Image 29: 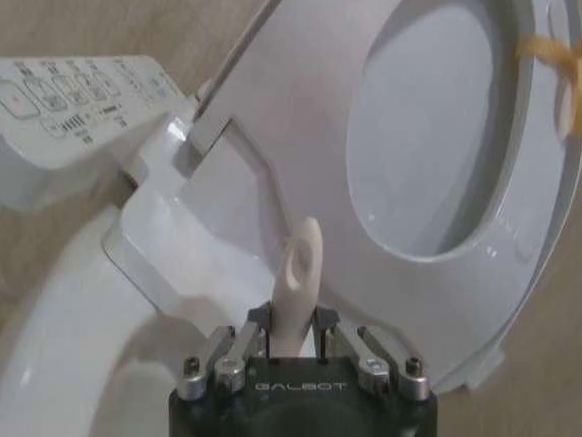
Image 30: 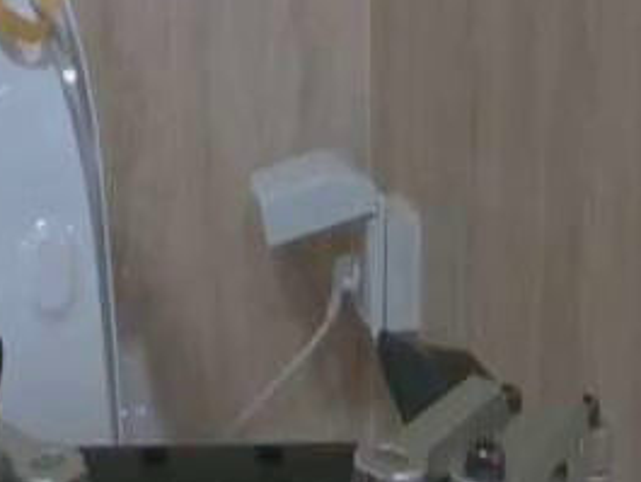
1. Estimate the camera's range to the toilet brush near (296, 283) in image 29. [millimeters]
177 mm
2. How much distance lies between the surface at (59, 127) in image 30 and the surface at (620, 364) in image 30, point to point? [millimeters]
369 mm
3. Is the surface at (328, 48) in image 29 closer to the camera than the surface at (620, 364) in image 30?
yes
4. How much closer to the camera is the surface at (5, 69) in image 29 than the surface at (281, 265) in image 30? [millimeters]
725 mm
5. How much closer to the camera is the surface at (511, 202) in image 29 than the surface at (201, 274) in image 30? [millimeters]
515 mm
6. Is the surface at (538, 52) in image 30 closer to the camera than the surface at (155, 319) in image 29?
no
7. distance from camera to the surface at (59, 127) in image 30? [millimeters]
521 mm
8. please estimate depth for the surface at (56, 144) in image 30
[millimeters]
520 mm
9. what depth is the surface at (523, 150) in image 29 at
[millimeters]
398 mm
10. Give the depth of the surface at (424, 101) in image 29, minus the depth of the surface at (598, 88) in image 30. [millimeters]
-82 mm
